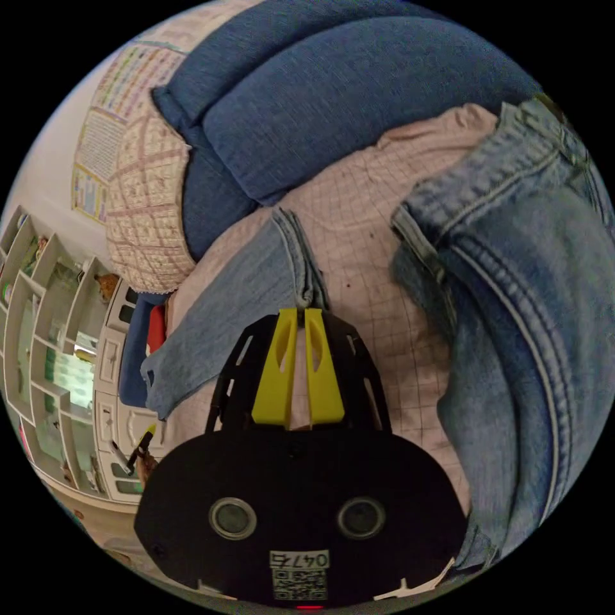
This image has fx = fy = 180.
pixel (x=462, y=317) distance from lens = 7.1cm
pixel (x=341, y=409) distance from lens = 6.3cm
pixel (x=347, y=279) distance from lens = 21.6cm
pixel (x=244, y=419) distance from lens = 5.8cm
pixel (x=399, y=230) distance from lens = 13.0cm
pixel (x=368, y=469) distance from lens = 4.0cm
